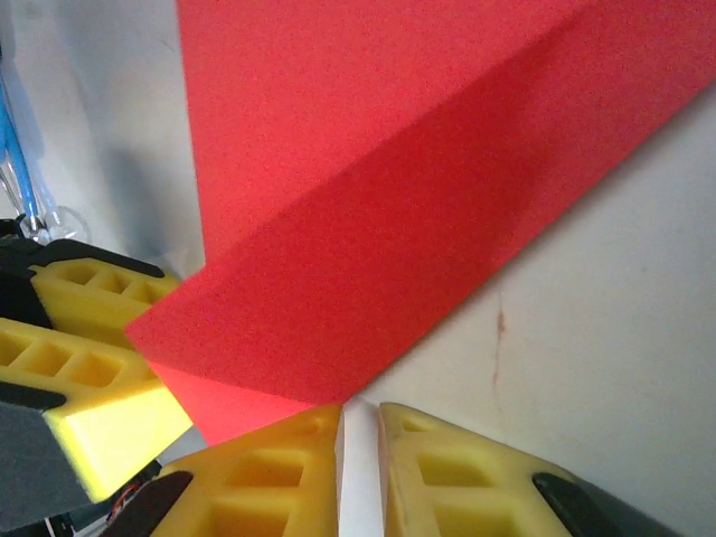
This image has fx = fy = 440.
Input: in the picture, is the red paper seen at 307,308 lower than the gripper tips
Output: No.
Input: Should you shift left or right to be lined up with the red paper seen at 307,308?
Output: Left.
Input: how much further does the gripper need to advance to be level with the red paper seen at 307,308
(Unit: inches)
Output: 0.2 in.
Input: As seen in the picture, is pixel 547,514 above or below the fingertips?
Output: Below.
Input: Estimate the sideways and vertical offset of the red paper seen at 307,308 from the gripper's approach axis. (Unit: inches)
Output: 0.4 in left, 1.0 in up.
